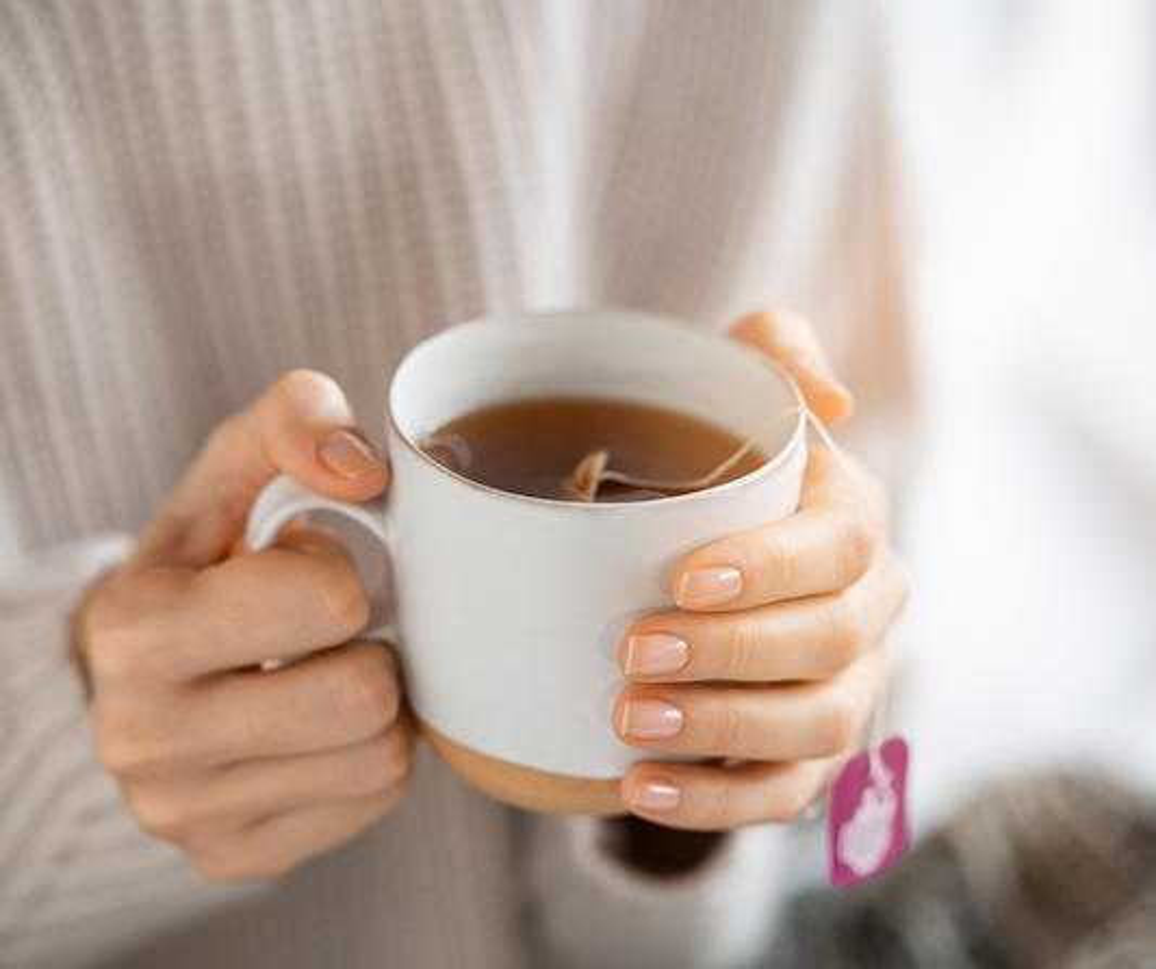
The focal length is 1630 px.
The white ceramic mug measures 95 mm across.
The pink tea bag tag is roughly 17 mm across.
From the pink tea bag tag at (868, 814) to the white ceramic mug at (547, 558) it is 116 mm.
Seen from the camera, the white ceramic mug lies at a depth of 297 mm.
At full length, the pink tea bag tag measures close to 35 mm.
